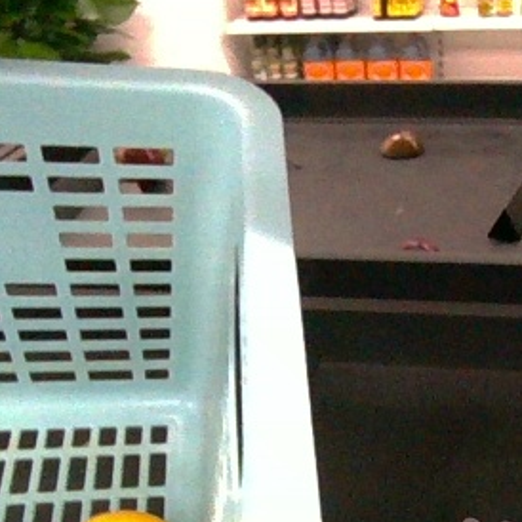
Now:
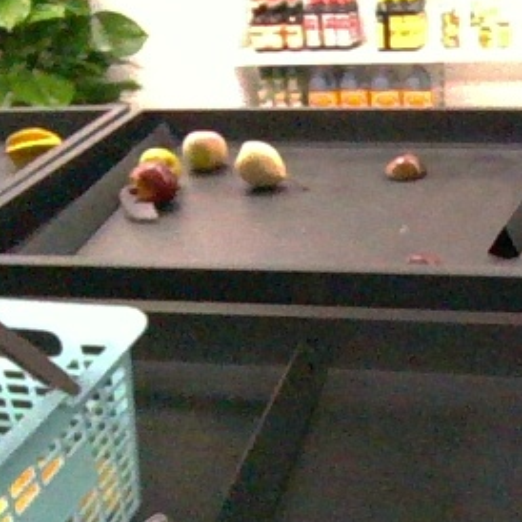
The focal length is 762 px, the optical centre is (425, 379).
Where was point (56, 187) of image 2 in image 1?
hidden
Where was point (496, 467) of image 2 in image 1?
[494, 471]
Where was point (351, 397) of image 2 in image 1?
[342, 393]
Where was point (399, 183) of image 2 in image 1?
[395, 162]
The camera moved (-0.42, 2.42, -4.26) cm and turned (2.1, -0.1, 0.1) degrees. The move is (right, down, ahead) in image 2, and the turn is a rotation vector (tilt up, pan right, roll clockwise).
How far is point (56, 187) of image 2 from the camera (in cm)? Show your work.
Match in image 1: hidden, so can't triangulate
Depth ≈ 130.5 cm
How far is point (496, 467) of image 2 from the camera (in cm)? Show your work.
Match in image 1: (494, 471)
Lens distortion: small
With the camera's turn undone = (494, 471) rotated by (-2.1, 0.1, -0.1) degrees = (496, 499)
Disparity in y = 499 - 467 = 32 px
Pixels from centre = 499 - 379 = 120 px
Depth = (focal length * move down - pixels from centre * move ahead) / disparity = (762 * 2.42 - 120 * (-4.26)) / 32 = (1844.04 - (-511.2)) / 32 = 2355.24 / 32 = 73.6 cm
